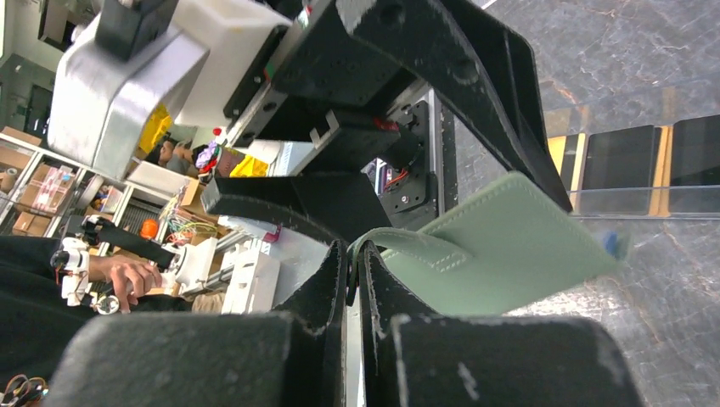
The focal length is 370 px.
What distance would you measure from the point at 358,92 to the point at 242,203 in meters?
0.075

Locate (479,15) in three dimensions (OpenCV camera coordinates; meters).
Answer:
(0.045, -0.071, 0.136)

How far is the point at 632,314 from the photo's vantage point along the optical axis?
29.9cm

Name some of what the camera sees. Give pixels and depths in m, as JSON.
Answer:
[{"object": "credit cards", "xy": [624, 162], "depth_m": 0.340}, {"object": "card holder", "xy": [509, 246], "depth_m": 0.162}]

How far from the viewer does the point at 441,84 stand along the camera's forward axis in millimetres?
125

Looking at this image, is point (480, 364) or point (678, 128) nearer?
point (480, 364)

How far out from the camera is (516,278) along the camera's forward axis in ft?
0.581

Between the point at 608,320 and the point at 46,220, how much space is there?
3.765 m

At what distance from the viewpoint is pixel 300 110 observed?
176mm

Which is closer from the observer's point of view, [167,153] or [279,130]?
[279,130]

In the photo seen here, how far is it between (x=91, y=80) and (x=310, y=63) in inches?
2.57

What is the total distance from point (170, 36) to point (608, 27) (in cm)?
48.9

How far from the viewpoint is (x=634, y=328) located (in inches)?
11.60

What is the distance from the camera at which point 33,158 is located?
3.016 m

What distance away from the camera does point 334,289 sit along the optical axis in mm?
92

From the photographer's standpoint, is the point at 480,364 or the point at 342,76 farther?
the point at 342,76

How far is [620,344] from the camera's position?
0.297 metres

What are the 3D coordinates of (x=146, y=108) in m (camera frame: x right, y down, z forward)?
(-0.056, -0.026, 0.097)
